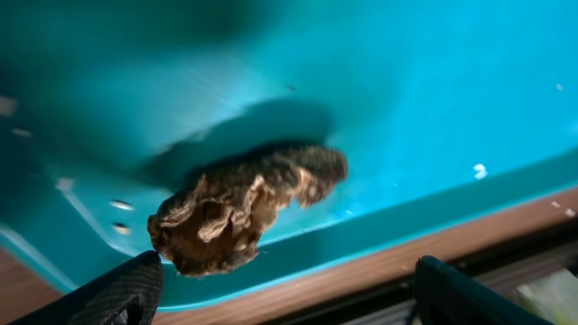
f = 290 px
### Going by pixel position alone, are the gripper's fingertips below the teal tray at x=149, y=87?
Yes.

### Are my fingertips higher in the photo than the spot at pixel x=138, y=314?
Yes.

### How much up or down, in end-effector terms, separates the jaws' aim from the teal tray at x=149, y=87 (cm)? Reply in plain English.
The vertical component of the teal tray's offset from the gripper axis, in the wrist image, is 5.5 centimeters up.

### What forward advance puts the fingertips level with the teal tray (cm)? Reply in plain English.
Looking down the gripper's axis, the fingertips are behind the teal tray by 1.2 centimeters.

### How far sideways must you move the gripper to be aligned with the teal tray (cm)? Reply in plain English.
The lateral shift required before the jaws line up with the teal tray is 3.8 centimeters left.

